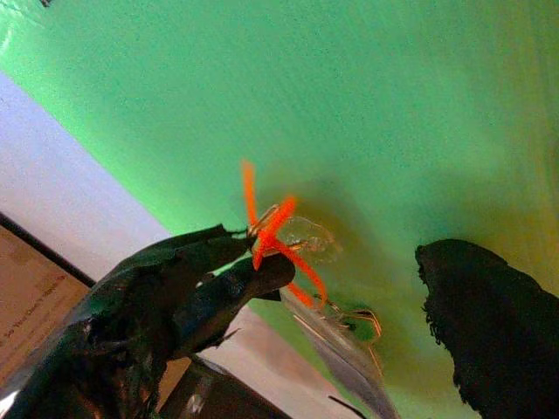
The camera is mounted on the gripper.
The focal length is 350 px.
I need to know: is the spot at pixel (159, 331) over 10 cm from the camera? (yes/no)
no
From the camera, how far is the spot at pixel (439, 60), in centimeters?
6.7 cm
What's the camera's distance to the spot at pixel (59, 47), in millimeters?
122 mm
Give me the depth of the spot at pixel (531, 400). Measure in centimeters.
6.2 cm
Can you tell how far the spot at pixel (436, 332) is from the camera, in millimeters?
89 mm
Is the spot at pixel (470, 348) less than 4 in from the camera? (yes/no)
yes
